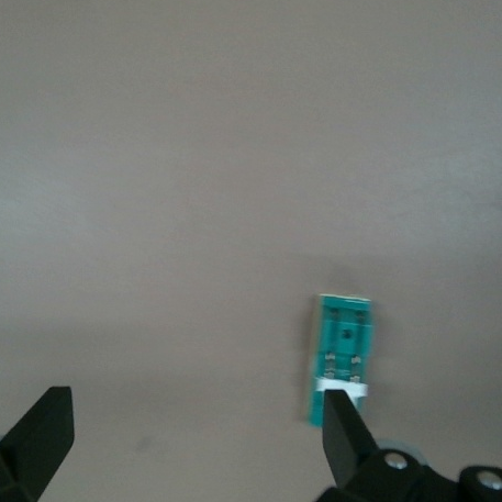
is the gripper right of the load switch at [344, 352]
True or false?
Answer:
False
Compute the depth of the load switch at [344, 352] in camera coordinates. (Unit: mm) Reply in plain English.
Answer:
366 mm or so.
